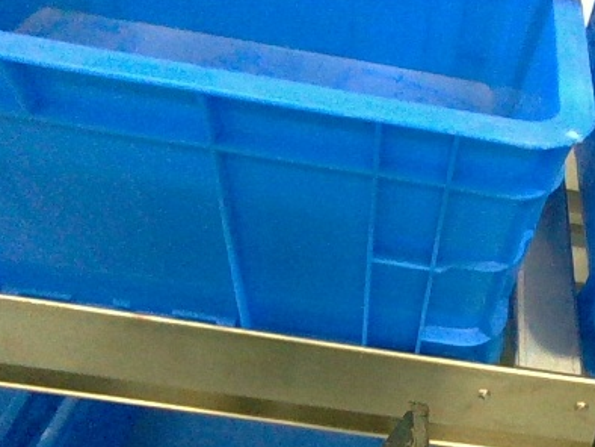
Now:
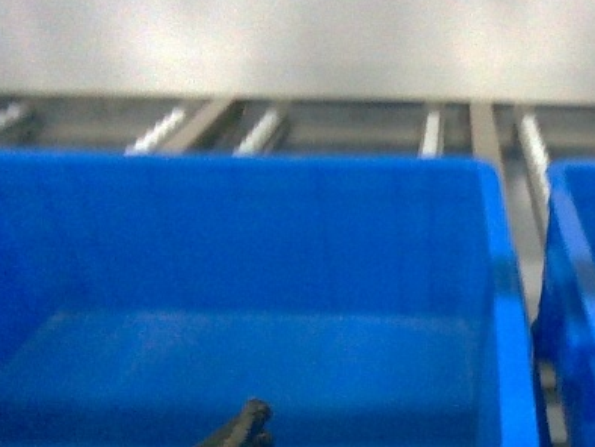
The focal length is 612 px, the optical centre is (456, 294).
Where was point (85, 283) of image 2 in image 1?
out of view
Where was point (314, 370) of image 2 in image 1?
hidden
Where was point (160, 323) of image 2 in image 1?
[162, 37]
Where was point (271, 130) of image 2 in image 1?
out of view
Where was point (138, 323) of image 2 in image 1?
[137, 33]
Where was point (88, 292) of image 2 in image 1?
out of view
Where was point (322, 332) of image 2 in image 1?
[337, 74]
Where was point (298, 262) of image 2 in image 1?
out of view
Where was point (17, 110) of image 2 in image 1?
out of view
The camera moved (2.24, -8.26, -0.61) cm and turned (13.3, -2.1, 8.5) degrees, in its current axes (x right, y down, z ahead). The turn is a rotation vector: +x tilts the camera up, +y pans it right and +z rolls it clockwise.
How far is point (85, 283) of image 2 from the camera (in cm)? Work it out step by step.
In image 1: out of view, so can't triangulate
Estimated depth ≈ 54.8 cm
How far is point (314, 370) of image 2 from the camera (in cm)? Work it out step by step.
In image 1: hidden, so can't triangulate
Estimated depth ≈ 51.4 cm
